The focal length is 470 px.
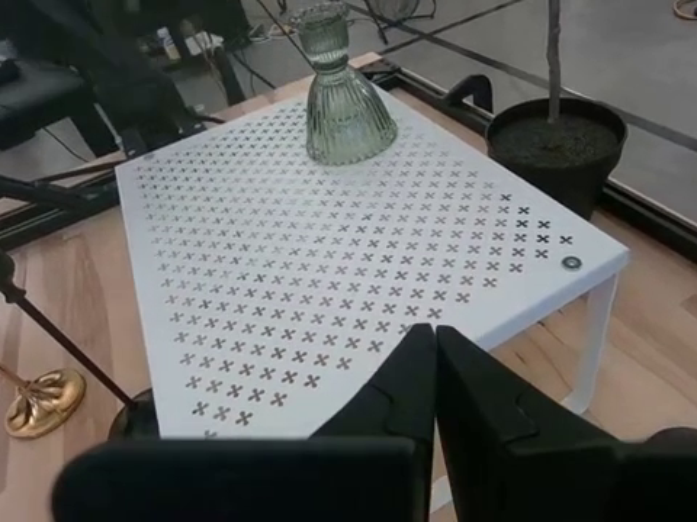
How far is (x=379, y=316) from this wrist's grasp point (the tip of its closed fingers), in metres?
0.119

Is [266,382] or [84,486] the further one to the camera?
[266,382]

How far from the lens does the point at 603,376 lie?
1.095ft

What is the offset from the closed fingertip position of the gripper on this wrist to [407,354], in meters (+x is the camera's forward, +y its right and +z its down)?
(-0.022, -0.010, -0.002)

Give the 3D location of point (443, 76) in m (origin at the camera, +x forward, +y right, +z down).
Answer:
(2.946, 0.605, -1.173)

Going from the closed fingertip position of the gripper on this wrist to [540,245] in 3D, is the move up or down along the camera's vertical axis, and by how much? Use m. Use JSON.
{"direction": "up", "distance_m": 0.027}

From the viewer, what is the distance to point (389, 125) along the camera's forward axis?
34.4cm

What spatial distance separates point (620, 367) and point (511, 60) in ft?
9.865

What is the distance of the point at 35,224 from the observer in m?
0.670

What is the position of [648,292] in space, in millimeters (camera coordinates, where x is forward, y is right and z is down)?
(376, 254, 26)

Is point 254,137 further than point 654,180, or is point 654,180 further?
point 654,180

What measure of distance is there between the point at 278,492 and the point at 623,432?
344mm

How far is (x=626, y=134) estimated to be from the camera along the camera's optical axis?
0.387 meters

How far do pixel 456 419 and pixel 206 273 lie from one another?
0.746ft

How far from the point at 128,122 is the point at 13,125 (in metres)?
0.444

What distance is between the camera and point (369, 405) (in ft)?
0.217

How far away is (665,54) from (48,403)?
3184 mm

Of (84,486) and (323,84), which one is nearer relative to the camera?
(84,486)

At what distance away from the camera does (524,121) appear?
44.3 centimetres

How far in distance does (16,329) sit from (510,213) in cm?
54.1

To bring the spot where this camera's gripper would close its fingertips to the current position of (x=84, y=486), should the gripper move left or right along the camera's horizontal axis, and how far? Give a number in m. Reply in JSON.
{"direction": "left", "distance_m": 0.040}

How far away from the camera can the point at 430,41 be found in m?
3.412

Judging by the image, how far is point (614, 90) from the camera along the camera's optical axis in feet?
7.679

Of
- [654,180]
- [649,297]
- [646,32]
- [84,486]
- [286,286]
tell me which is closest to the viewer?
[84,486]

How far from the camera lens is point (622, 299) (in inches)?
14.81

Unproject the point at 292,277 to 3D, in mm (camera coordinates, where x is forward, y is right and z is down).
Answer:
(261, -30, 9)

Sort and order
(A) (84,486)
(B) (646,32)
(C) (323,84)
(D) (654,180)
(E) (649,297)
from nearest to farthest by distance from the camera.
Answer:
1. (A) (84,486)
2. (C) (323,84)
3. (E) (649,297)
4. (D) (654,180)
5. (B) (646,32)
